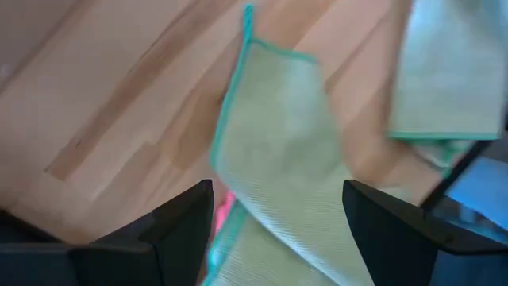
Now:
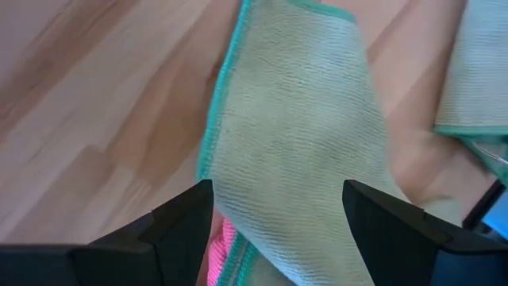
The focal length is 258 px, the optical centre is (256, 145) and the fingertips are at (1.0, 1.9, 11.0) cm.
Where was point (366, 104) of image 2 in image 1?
[323, 118]
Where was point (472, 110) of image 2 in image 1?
[414, 121]
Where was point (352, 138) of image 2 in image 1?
[314, 141]
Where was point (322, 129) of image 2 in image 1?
[294, 135]
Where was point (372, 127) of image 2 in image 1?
[328, 134]
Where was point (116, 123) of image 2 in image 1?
[162, 128]
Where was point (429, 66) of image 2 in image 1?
[376, 90]
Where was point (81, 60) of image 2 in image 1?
[144, 91]
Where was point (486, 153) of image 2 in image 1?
[428, 153]
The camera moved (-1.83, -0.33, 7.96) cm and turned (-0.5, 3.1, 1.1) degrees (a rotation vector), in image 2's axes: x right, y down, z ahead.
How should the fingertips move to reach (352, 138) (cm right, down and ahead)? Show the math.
Same point in image 1: (314, 141)
Lens distortion: small
With the camera's turn undone = (314, 141) rotated by (0.5, -3.1, -1.1) degrees = (299, 138)
Parallax in x = 299 - 352 = -53 px
Pixels from centre = 299 - 256 = 43 px
Depth = (focal length * move right - pixels from centre * move ahead) / parallax = (258 * (-1.83) - 43 * 7.96) / (-53) = (-472.14 - 342.28) / (-53) = -814.42 / (-53) = 15.4 cm
Right of the camera = (x - centre x) * depth / focal length = (352 - 256) * 15.4 / 258 = 5.7 cm
Down from the camera = (y - centre y) * depth / focal length = (138 - 145) * 15.4 / 258 = -0.4 cm
Offset = (right, down, depth) - fingertips = (5.7, -0.4, 15.4) - (1.0, 1.9, 11.0) = (4.7, -2.3, 4.4) cm
Is that point where the fingertips would close? no
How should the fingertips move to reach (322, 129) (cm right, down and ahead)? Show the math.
Same point in image 1: (294, 135)
Lens distortion: small
With the camera's turn undone = (294, 135) rotated by (0.5, -3.1, -1.1) degrees = (280, 132)
Parallax in x = 280 - 322 = -42 px
Pixels from centre = 280 - 256 = 24 px
Depth = (focal length * move right - pixels from centre * move ahead) / parallax = (258 * (-1.83) - 24 * 7.96) / (-42) = (-472.14 - 191.04) / (-42) = -663.18 / (-42) = 15.8 cm
Right of the camera = (x - centre x) * depth / focal length = (322 - 256) * 15.8 / 258 = 4.0 cm
Down from the camera = (y - centre y) * depth / focal length = (129 - 145) * 15.8 / 258 = -1.0 cm
Offset = (right, down, depth) - fingertips = (4.0, -1.0, 15.8) - (1.0, 1.9, 11.0) = (3.0, -2.9, 4.8) cm
Is that point where the fingertips would close? no
